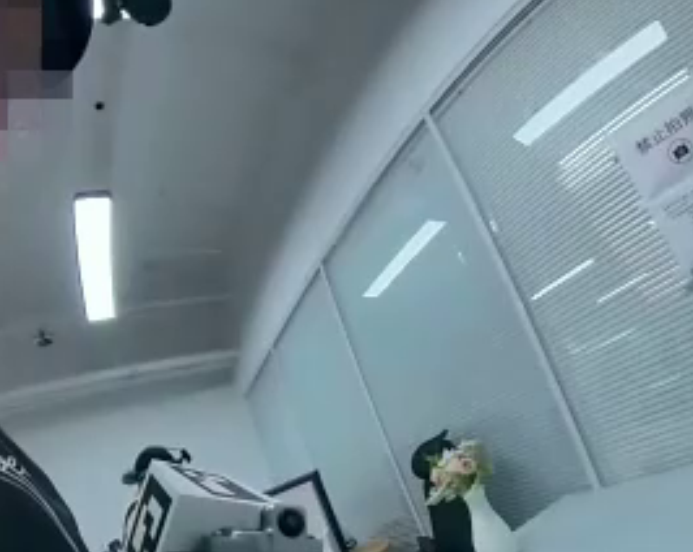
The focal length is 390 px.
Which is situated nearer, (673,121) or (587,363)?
(673,121)

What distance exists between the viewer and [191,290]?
180.54 inches

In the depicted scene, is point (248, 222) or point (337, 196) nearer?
point (337, 196)

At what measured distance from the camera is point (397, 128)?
2059 millimetres

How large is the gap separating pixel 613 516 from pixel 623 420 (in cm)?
40.8

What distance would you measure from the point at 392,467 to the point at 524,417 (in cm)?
105.8

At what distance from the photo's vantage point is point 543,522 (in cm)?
90.9

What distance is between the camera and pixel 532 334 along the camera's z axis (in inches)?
51.02

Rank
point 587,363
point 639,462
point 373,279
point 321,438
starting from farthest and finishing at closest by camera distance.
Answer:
point 321,438 → point 373,279 → point 587,363 → point 639,462

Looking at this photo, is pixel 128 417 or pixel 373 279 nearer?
pixel 373 279

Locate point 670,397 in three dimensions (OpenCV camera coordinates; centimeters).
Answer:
(91.5, 28.9, 83.5)

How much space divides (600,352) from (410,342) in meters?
1.014

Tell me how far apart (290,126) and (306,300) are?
4.243ft

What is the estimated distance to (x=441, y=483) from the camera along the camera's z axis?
2.739 feet

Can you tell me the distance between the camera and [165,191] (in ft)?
11.971

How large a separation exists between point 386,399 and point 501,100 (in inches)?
61.15

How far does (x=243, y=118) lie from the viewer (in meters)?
3.315

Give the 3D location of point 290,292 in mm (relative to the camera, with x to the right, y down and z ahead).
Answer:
(-419, 120, 3154)

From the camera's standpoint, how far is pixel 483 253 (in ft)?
5.082

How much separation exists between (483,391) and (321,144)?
75.56 inches

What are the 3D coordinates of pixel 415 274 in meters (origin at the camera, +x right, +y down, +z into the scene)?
(0.320, -0.013, 1.915)

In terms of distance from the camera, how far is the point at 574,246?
1185mm

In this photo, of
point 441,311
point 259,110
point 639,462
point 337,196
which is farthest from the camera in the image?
point 259,110
